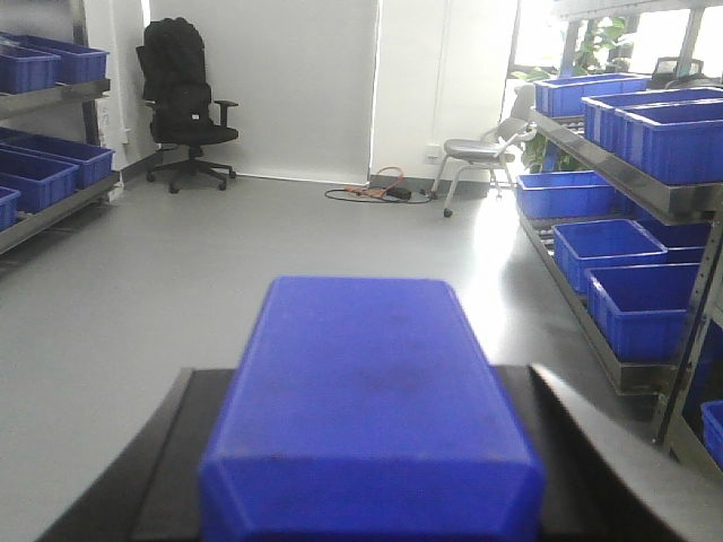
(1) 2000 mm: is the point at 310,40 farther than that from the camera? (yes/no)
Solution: yes
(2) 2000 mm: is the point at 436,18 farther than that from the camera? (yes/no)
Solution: yes
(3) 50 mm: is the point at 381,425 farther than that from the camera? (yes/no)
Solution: yes
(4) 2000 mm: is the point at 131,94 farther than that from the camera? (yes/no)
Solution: yes
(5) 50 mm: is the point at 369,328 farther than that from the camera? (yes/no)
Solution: yes
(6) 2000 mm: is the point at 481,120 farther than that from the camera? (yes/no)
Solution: yes
